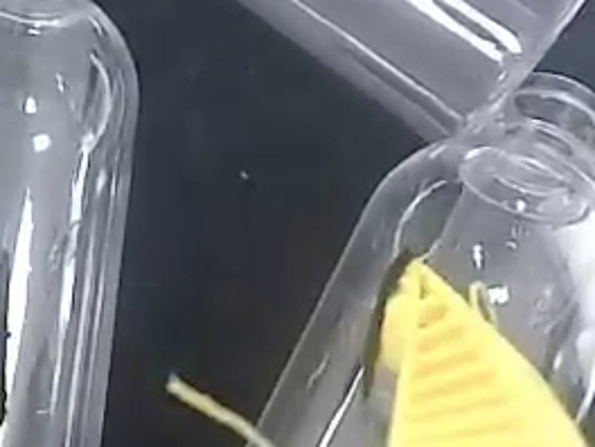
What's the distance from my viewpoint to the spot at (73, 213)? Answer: 16 centimeters.
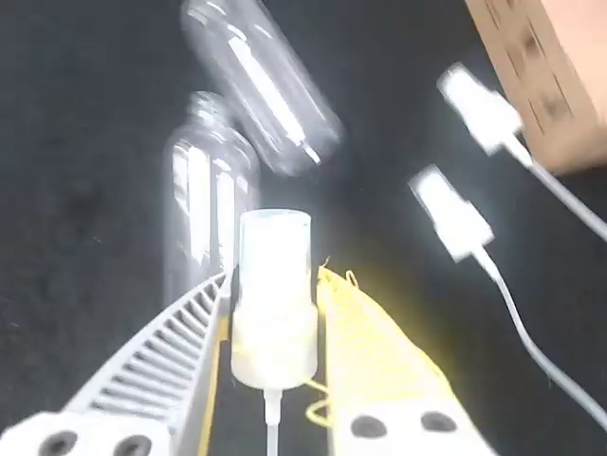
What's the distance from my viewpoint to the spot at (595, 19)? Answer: 20 centimeters.
